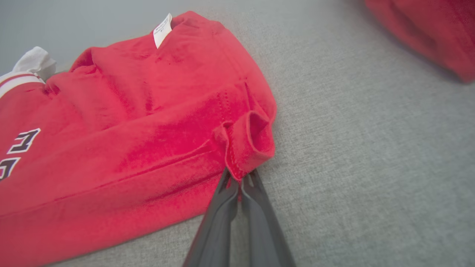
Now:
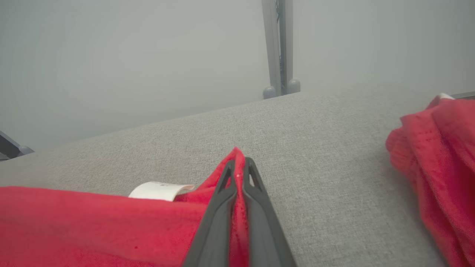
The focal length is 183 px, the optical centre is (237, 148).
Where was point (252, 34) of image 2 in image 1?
out of view
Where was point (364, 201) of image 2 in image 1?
[321, 13]
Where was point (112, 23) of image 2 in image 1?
out of view
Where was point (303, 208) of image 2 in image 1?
[270, 30]
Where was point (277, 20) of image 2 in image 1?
out of view
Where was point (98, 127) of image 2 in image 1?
hidden
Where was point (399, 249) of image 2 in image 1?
[348, 31]
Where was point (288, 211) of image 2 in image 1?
[258, 35]
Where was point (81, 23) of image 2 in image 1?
out of view
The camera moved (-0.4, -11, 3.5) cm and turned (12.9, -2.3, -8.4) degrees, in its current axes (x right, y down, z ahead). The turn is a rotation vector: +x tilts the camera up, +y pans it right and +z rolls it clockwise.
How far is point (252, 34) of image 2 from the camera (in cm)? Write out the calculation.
Match in image 1: out of view, so can't triangulate
Depth ~ 45.0 cm
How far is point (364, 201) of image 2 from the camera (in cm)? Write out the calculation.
Match in image 1: (321, 13)
Lens distortion: small
Without the rotation = (321, 13) rotated by (-12.9, 2.3, 8.4) degrees = (334, 79)
Shift in y = 79 - 201 = -122 px
Pixels from centre = 79 - 148 = -69 px
Depth = (focal length * move down - pixels from centre * move ahead) / shift = (183 * (-11) - (-69) * 3.5) / (-122) = (-2013 - (-241.5)) / (-122) = -1771.5 / (-122) = 14.5 cm
